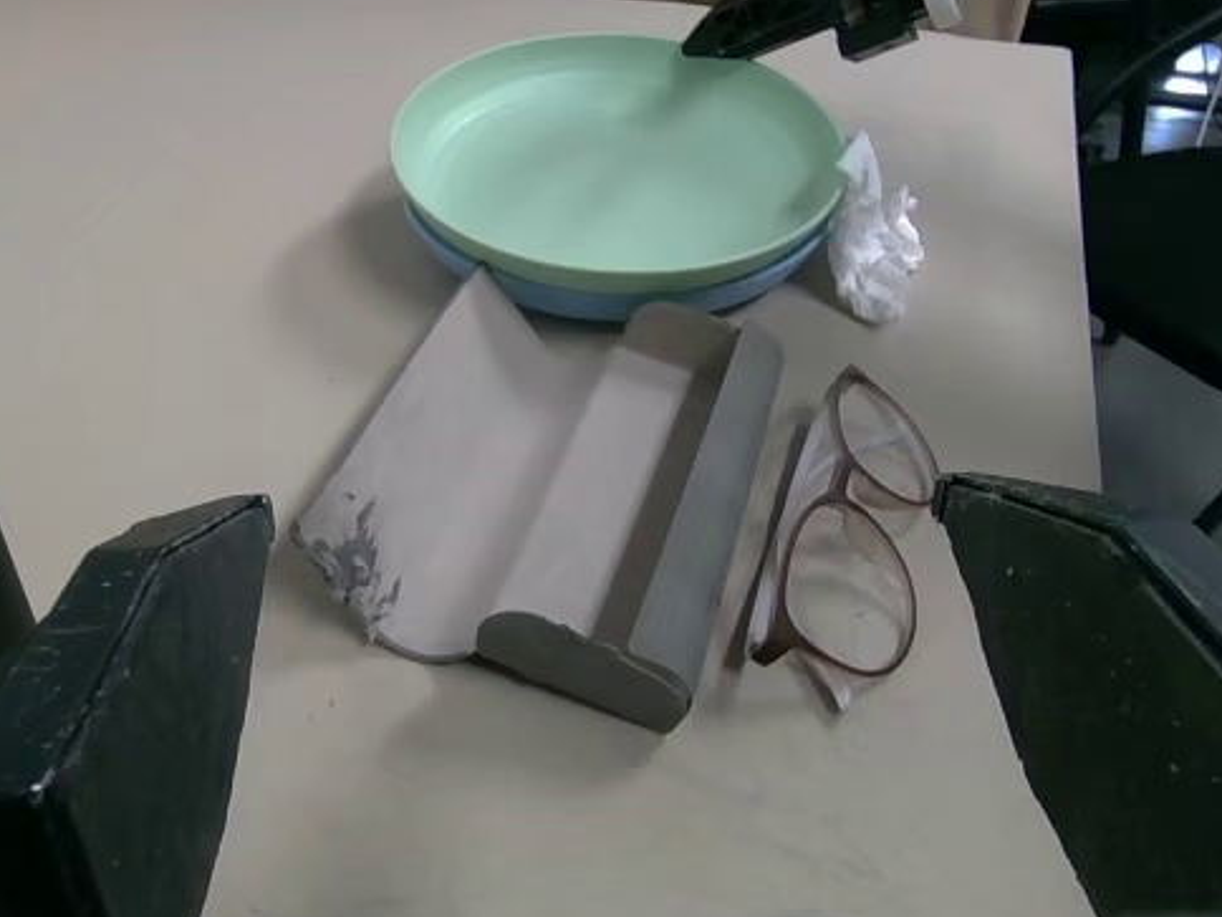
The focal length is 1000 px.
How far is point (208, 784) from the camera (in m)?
0.081
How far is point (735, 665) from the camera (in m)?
0.257
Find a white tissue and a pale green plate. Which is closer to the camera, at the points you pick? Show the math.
White tissue: pixel (877, 253), depth ~ 40.0 cm
Pale green plate: pixel (592, 162), depth ~ 47.1 cm
Compare the depths: 40.0 < 47.1
Answer: white tissue
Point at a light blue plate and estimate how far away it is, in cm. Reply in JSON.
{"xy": [559, 301], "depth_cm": 38.0}
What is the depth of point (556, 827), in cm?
22.5
